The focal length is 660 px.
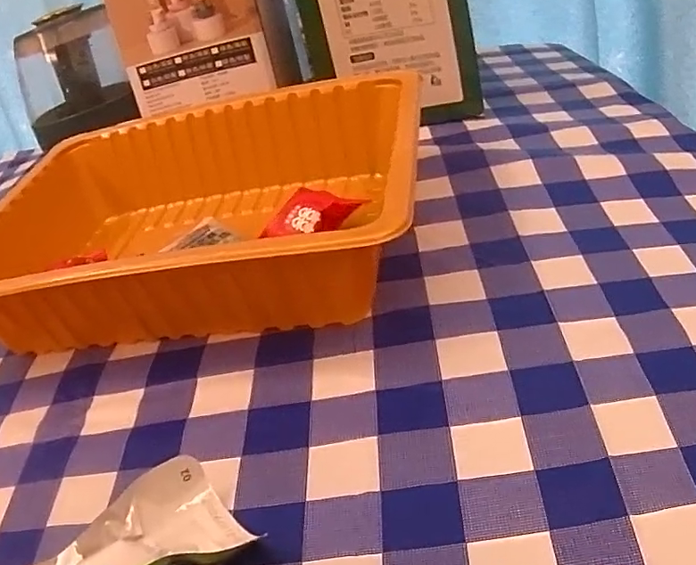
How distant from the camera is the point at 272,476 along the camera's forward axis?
246 millimetres

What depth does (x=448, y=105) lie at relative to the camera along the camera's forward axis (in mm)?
518

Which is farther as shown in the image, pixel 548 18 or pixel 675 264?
pixel 548 18

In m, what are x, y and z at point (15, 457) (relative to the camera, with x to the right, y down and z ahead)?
(-0.161, 0.078, 0.284)

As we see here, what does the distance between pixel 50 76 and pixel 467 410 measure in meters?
0.58

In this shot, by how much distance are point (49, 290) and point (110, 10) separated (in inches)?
14.14

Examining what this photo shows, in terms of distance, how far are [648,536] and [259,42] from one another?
506mm

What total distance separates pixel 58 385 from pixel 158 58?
14.11 inches

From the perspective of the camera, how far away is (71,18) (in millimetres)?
599

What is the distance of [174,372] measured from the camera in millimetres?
315

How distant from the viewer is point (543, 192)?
395mm

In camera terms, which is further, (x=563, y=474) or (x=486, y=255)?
(x=486, y=255)

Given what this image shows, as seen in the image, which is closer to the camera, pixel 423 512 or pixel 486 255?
pixel 423 512

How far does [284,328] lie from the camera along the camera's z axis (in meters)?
0.33

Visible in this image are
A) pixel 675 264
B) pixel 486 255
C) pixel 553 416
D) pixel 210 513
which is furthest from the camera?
pixel 486 255

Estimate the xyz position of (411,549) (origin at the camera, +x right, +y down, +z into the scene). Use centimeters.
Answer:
(2.1, 8.6, 20.5)

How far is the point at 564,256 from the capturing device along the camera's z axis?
0.34 meters

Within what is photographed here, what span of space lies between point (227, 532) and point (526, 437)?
114 mm

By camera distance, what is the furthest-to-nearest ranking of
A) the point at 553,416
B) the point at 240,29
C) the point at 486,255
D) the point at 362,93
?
the point at 240,29 → the point at 362,93 → the point at 486,255 → the point at 553,416

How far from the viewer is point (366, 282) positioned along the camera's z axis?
0.983ft

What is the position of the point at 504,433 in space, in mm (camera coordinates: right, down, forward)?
(59, 55, 241)

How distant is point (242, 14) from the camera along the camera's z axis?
1.803 feet

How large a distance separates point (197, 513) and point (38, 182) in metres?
0.31
